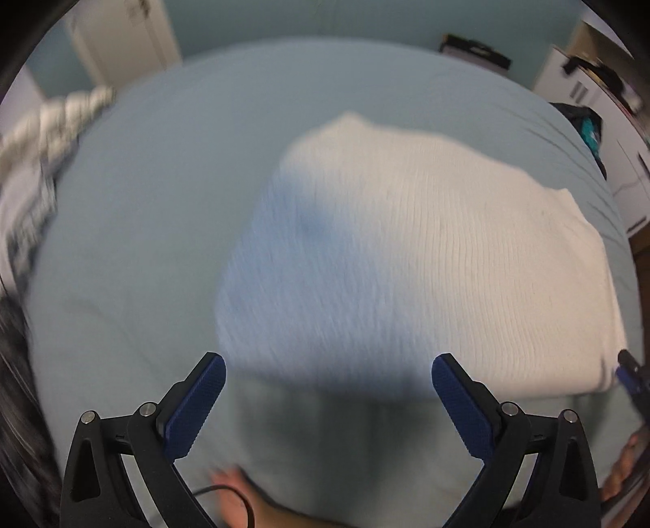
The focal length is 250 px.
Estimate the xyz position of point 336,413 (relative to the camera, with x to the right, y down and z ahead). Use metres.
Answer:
(0.007, 0.100, 0.165)

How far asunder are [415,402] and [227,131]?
1.150 feet

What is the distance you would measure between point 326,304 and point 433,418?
0.127 meters

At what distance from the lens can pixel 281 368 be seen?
170 millimetres

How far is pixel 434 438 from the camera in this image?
0.508 feet

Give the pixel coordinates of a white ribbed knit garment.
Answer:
(427, 260)

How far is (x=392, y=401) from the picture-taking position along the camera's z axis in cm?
16.6

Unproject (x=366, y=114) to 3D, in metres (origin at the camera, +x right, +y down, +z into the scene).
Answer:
(0.050, -0.207, 0.263)

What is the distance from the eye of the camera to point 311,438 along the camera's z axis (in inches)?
6.23

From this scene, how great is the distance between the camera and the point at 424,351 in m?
0.165

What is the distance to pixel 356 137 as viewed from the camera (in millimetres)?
230

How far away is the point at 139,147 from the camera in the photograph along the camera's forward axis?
0.260 metres

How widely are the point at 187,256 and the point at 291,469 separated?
0.667ft

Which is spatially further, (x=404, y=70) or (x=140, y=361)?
(x=404, y=70)

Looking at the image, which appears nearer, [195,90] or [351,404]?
[351,404]

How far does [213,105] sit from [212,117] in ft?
0.124

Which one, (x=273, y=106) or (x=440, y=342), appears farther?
(x=273, y=106)

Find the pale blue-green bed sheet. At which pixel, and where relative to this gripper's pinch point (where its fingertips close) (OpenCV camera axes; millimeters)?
(134, 243), offset (-207, -72, 77)

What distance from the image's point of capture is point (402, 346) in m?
0.167
